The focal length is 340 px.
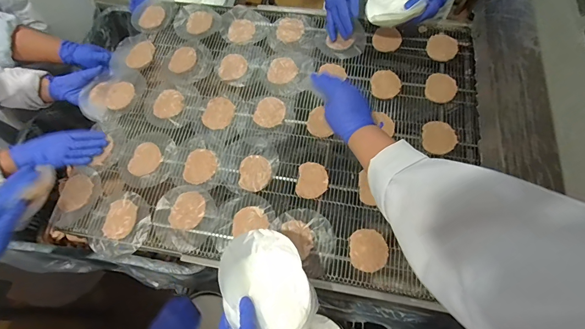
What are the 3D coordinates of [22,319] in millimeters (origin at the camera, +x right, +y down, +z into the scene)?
(-865, 496, 1096)

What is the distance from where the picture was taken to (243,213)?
637 mm

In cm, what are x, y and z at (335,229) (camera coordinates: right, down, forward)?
(7.6, 11.6, 62.0)

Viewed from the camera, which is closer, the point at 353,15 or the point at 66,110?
the point at 353,15

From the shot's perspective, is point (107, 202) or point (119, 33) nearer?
point (107, 202)

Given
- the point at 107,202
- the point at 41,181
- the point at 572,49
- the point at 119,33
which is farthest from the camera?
the point at 119,33

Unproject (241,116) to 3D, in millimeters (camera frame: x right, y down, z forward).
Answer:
(-109, -102, 723)

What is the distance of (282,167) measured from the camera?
673 millimetres

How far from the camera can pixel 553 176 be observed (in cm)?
42.8

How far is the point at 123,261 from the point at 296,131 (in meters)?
0.46

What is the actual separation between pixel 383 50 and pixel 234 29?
35.4 centimetres

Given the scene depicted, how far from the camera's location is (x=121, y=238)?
626 millimetres

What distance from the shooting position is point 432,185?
40.0 cm

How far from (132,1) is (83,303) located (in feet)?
3.55

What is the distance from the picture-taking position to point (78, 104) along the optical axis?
777 millimetres

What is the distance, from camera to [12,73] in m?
0.76

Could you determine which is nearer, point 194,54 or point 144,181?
point 144,181

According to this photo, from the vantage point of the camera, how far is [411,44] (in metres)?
0.78

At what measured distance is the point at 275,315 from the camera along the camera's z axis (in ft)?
1.56

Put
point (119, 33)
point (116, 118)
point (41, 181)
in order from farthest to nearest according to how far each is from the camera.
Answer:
point (119, 33) > point (116, 118) > point (41, 181)

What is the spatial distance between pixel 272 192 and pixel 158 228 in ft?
0.72

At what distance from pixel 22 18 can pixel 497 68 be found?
1.04m

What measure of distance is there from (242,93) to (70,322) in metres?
1.10
